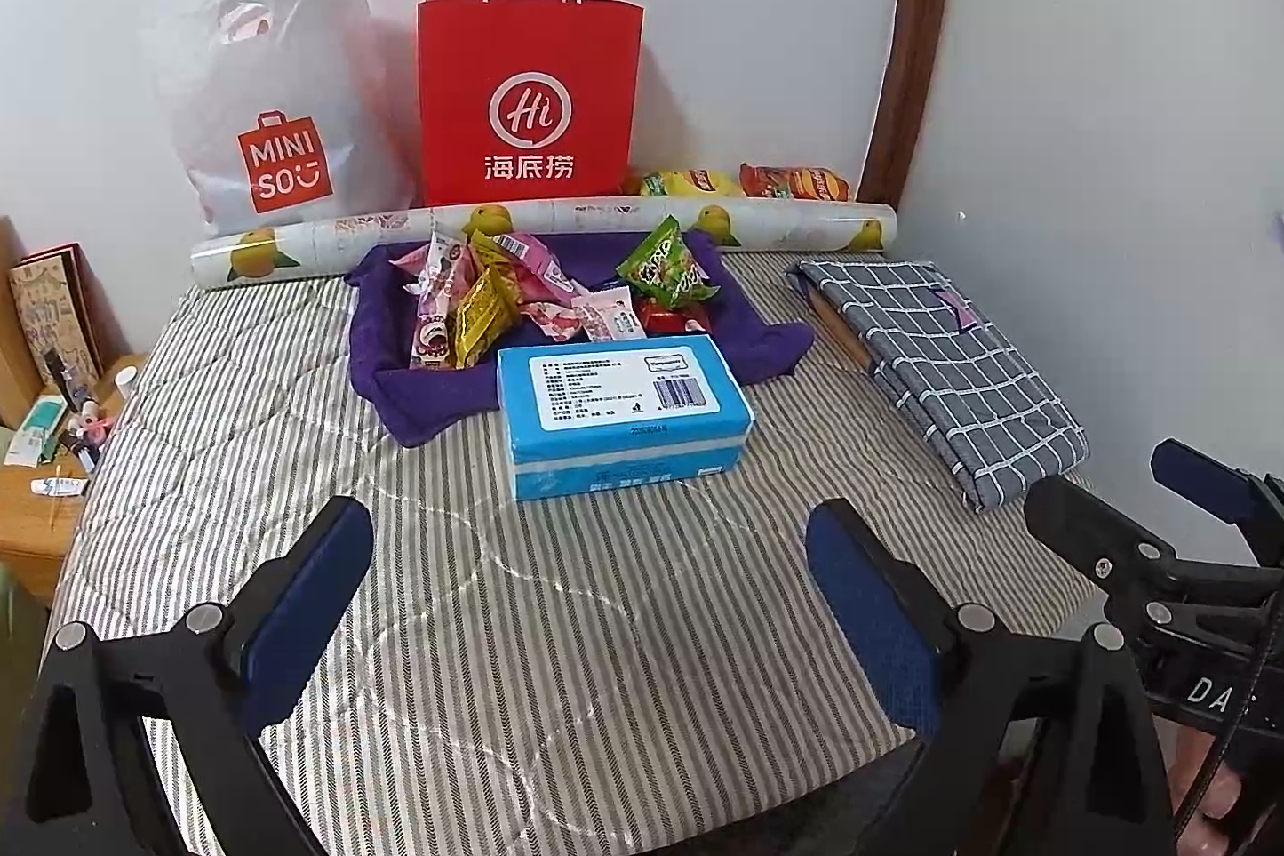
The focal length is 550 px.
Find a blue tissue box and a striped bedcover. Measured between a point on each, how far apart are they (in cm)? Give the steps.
Blue tissue box: at (596, 415), depth ≈ 32.8 cm
Striped bedcover: at (596, 676), depth ≈ 25.4 cm
Offset in the image plane ≈ 13.5 cm
Depth offset = 32.8 - 25.4 = 7.4 cm
Total distance = √(offset in the image plane² + depth offset²) = √(13.5² + 7.4²) = 15.4 cm
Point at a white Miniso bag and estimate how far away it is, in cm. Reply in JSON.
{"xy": [266, 78], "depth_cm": 39.9}
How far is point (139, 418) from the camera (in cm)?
34.8
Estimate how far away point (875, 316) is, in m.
0.485
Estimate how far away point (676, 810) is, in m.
0.195
